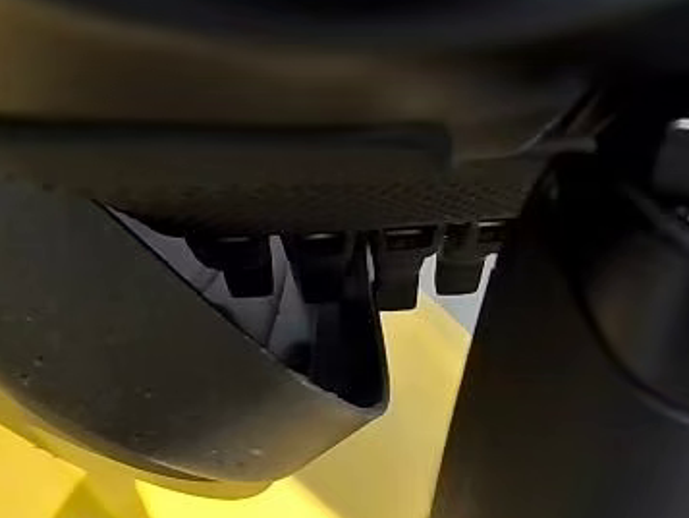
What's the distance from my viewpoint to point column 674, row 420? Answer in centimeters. 5.4 centimeters
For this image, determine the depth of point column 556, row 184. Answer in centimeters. 6.2 centimeters
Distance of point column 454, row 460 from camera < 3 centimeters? no
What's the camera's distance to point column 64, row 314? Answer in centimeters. 9.8 centimeters
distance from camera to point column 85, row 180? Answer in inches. 2.7 inches
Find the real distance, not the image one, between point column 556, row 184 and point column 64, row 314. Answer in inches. 3.1 inches
